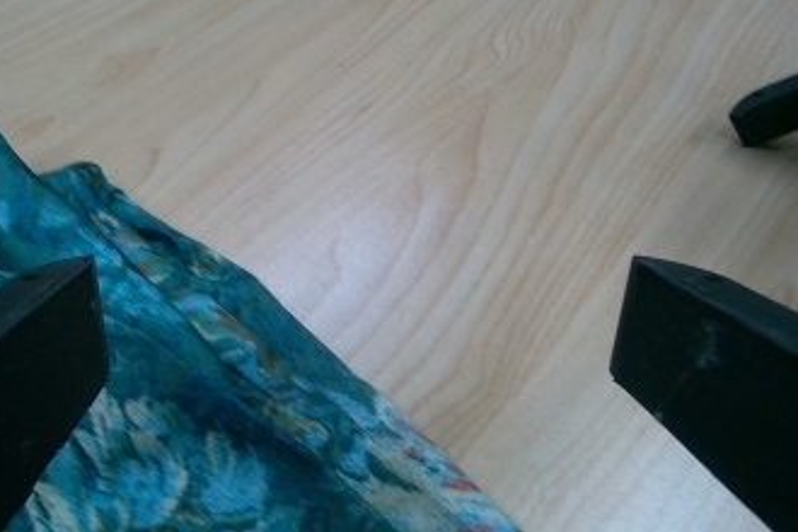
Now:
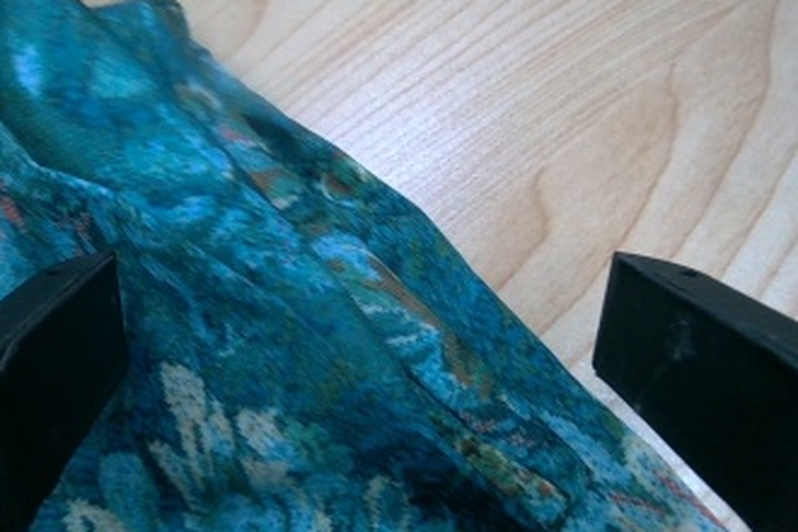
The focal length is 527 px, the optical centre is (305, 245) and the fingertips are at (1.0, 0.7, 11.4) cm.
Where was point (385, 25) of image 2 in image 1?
[237, 159]
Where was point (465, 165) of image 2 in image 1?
[286, 242]
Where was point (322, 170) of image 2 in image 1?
[193, 258]
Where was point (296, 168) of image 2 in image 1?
[176, 259]
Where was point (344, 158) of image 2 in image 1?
[205, 249]
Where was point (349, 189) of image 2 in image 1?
[210, 268]
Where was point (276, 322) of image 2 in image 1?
[141, 345]
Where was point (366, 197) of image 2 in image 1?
[221, 272]
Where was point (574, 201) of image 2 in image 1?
[356, 255]
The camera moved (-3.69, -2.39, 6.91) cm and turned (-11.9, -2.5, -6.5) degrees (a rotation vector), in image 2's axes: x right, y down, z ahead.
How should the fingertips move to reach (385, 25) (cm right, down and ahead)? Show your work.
Match in image 1: (237, 159)
Lens distortion: small
Without the rotation = (237, 159) rotated by (11.9, 2.5, 6.5) degrees = (274, 35)
Shift in x = 274 - 385 = -111 px
Pixels from centre = 274 - 305 = -31 px
Depth = (focal length * move right - pixels from centre * move ahead) / shift = (527 * (-3.69) - (-31) * 6.91) / (-111) = (-1944.63 - (-214.21)) / (-111) = -1730.42 / (-111) = 15.6 cm
Right of the camera = (x - centre x) * depth / focal length = (385 - 305) * 15.6 / 527 = 2.4 cm
Down from the camera = (y - centre y) * depth / focal length = (25 - 245) * 15.6 / 527 = -6.5 cm
Offset = (right, down, depth) - fingertips = (2.4, -6.5, 15.6) - (1.0, 0.7, 11.4) = (1.4, -7.2, 4.2) cm
Between the fingers? no
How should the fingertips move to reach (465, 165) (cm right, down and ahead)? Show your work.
Match in image 1: (286, 242)
Lens distortion: small
Without the rotation = (286, 242) rotated by (11.9, 2.5, 6.5) degrees = (316, 130)
Shift in x = 316 - 465 = -149 px
Pixels from centre = 316 - 305 = 11 px
Depth = (focal length * move right - pixels from centre * move ahead) / shift = (527 * (-3.69) - 11 * 6.91) / (-149) = (-1944.63 - 76.01) / (-149) = -2020.64 / (-149) = 13.6 cm
Right of the camera = (x - centre x) * depth / focal length = (465 - 305) * 13.6 / 527 = 4.1 cm
Down from the camera = (y - centre y) * depth / focal length = (165 - 245) * 13.6 / 527 = -2.1 cm
Offset = (right, down, depth) - fingertips = (4.1, -2.1, 13.6) - (1.0, 0.7, 11.4) = (3.1, -2.8, 2.2) cm
Between the fingers? no
